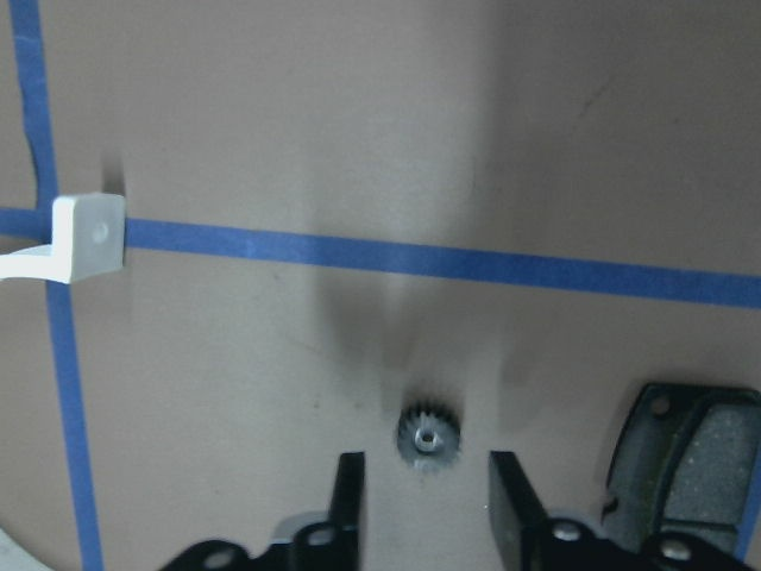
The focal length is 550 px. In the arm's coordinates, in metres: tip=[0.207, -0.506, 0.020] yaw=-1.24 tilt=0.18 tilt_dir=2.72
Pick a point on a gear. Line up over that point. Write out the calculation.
Gear: pixel (429, 427)
Going straight down, the gripper lands at: (431, 434)
Offset right in the picture ≈ 0.000 m
Offset up in the picture ≈ 0.002 m
Picture right, in the arm's axes = (cos(yaw), sin(yaw)) = (cos(-1.24), sin(-1.24)) = (0.325, -0.946)
Picture up, in the arm's axes = (-sin(yaw), cos(yaw)) = (0.946, 0.325)
Move = offset right * picture right + offset up * picture up = 0.000 * (0.325, -0.946) + 0.002 * (0.946, 0.325) = (0.002, 0.001) m
Goal = tip + move = (0.207, -0.506) + (0.002, 0.001) = (0.209, -0.505) m
Distance to move = sqrt(0.002^2 + 0.001^2) = 0.002 m
Lined up before moving (within 0.02 m)? 0.002 < 0.02, so yes
